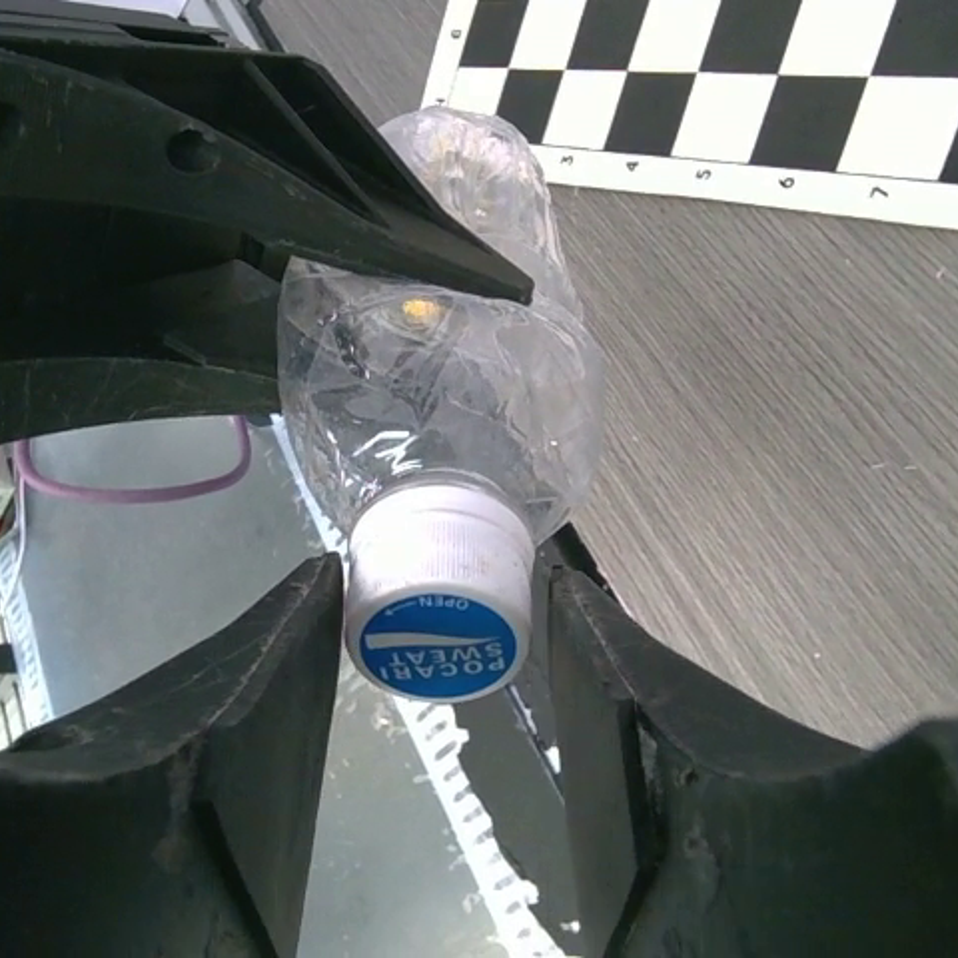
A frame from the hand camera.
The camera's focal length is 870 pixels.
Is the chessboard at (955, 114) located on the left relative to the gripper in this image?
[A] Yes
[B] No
[B] No
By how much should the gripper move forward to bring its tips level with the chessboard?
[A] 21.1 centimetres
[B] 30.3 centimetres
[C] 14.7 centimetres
[A] 21.1 centimetres
